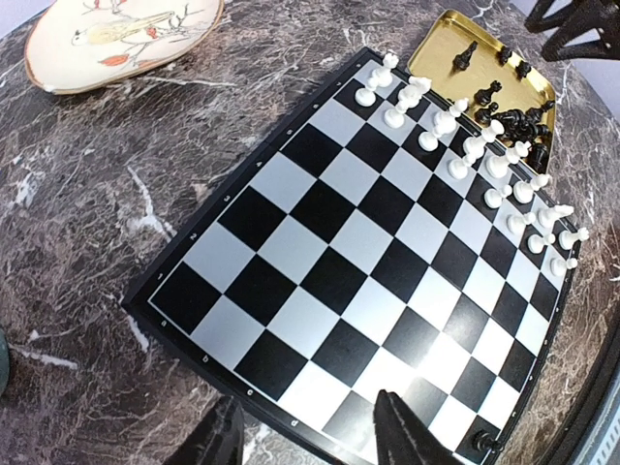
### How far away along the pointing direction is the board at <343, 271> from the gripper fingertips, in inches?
4.4in

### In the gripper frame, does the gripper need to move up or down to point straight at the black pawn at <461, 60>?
Up

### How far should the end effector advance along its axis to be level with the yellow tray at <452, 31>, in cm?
32.7cm

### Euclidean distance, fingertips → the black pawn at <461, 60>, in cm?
34.8cm

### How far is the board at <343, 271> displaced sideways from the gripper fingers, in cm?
2.2cm right

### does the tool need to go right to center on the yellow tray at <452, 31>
Yes

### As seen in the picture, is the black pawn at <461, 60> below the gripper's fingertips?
No

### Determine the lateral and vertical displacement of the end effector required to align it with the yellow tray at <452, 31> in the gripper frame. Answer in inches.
6.9in right, 7.0in up

